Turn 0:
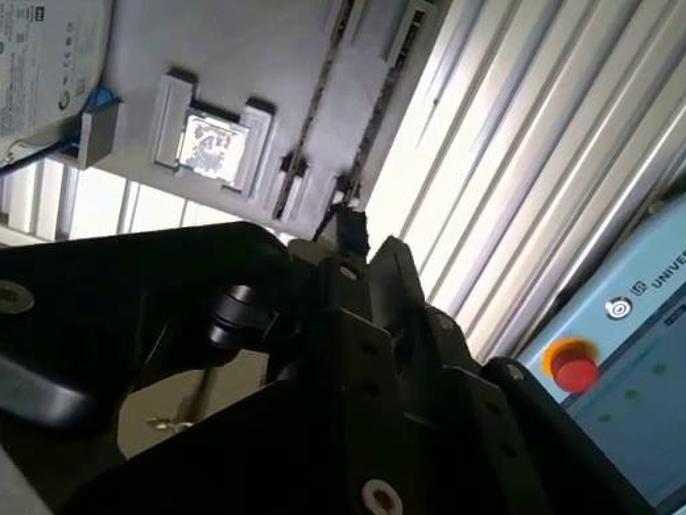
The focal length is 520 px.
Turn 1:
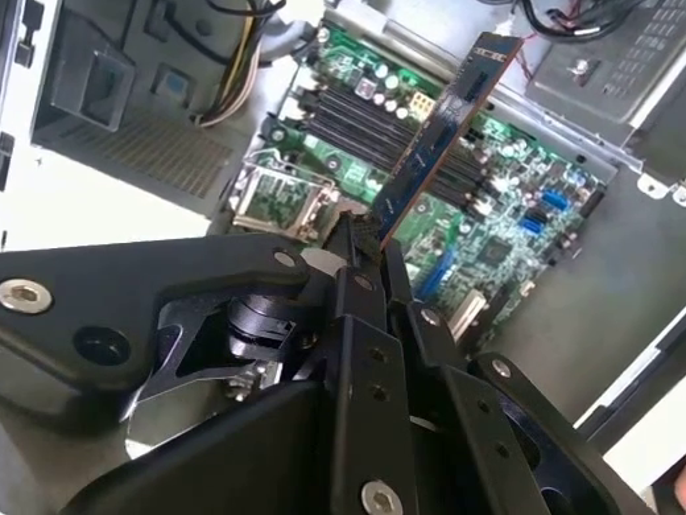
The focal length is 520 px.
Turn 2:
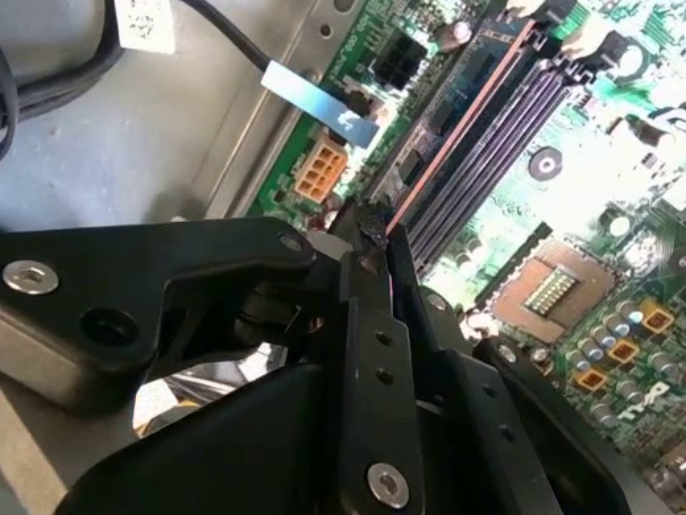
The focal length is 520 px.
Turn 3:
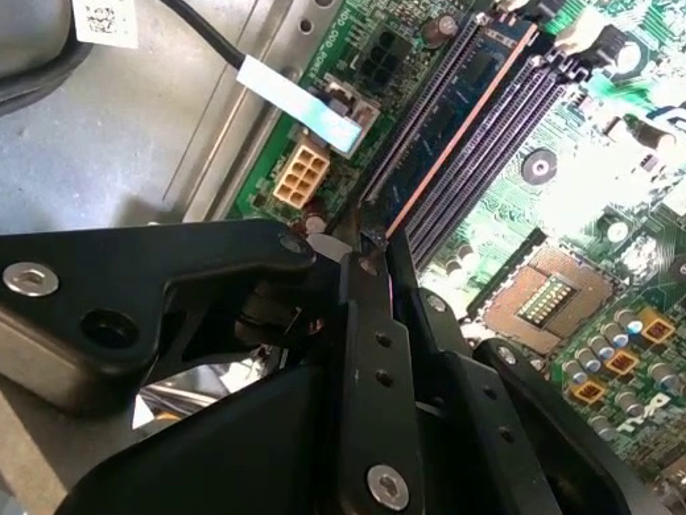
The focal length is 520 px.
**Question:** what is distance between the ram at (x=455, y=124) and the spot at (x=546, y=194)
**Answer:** 1.7 in

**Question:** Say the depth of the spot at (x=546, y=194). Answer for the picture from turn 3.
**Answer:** 7.0 in

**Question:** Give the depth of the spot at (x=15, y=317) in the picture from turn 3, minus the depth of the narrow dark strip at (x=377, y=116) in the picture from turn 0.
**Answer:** -9.7 in

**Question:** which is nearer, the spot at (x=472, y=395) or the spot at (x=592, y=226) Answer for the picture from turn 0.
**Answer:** The spot at (x=472, y=395)

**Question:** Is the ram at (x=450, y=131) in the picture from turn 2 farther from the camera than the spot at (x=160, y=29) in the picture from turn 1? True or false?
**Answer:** False

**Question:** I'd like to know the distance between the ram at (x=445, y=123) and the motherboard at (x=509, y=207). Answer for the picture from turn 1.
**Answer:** 10.4 in

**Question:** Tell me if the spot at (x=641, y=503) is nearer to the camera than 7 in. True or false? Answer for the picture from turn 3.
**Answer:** True

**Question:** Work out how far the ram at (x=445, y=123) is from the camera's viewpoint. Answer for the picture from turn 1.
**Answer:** 5.9 in

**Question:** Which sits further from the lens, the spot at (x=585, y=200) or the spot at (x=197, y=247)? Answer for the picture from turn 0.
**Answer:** The spot at (x=585, y=200)

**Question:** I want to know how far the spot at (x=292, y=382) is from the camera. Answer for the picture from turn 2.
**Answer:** 3.3 in

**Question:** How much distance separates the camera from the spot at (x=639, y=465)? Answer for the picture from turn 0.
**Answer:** 15.9 in

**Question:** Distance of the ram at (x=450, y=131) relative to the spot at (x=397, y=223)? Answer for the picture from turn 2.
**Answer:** 1.4 in

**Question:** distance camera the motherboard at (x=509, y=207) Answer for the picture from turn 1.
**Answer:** 15.6 in

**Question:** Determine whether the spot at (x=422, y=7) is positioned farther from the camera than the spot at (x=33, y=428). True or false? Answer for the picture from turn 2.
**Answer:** True

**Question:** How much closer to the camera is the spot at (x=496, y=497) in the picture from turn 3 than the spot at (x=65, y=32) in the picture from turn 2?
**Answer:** 4.0 in

